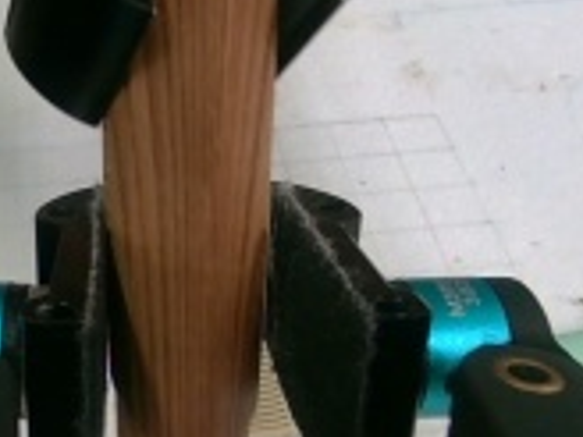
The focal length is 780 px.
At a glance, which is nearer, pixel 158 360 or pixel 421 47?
pixel 158 360

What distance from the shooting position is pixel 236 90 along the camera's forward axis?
0.244 ft

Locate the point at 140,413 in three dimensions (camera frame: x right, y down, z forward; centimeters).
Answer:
(-1.8, 2.4, 9.2)

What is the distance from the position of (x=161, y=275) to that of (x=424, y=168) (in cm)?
26.1

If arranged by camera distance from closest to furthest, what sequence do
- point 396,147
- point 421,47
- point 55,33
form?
point 55,33
point 396,147
point 421,47

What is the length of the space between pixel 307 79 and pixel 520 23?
0.115 meters

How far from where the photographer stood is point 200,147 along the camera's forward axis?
0.077 metres

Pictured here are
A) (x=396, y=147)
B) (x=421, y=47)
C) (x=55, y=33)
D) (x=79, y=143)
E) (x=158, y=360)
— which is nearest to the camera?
(x=55, y=33)

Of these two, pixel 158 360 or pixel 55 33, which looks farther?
pixel 158 360

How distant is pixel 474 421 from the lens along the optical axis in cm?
7.0

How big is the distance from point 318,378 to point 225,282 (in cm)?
1.4

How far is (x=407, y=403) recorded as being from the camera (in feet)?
0.251

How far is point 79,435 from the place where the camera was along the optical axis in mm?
73

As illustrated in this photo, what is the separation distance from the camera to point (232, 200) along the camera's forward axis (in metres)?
0.082

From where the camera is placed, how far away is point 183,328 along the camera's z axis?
0.087m

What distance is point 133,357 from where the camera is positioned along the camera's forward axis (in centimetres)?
9.0

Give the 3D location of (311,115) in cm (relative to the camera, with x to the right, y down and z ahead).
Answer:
(0.7, -4.5, 34.7)

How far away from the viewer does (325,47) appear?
377mm

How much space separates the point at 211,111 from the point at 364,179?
25.4 cm

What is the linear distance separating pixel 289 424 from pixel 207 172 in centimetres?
18.1

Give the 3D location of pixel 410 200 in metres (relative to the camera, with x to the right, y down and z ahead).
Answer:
(0.044, -0.007, 0.323)

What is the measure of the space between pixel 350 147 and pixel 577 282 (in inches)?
3.85

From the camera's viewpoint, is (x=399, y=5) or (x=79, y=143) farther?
(x=399, y=5)
